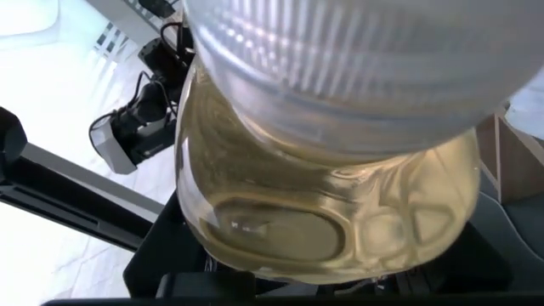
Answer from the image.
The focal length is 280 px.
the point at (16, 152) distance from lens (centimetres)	23.3
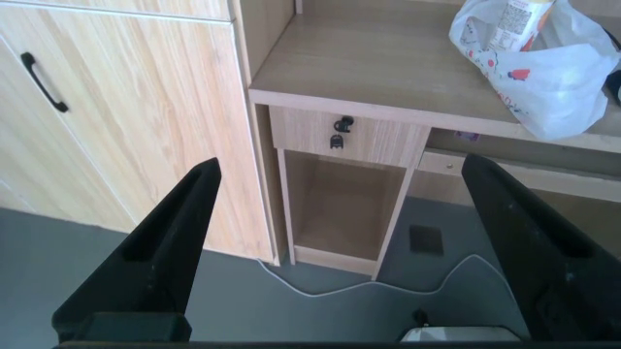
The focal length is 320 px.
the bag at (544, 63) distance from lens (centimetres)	41.2
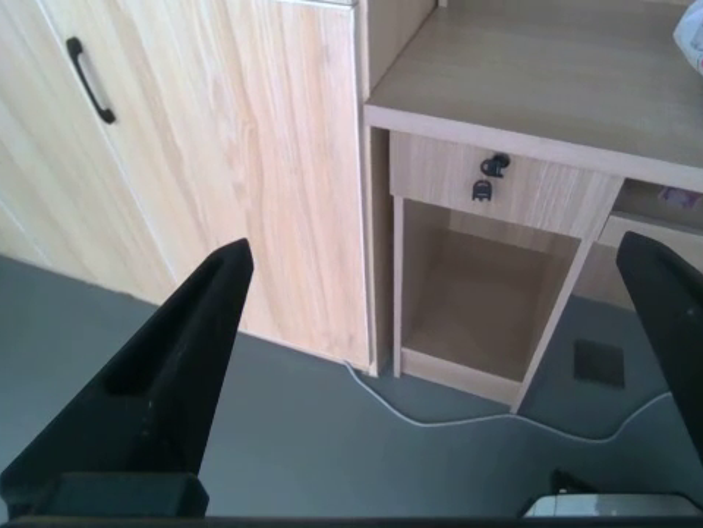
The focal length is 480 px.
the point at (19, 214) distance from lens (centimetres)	103.6
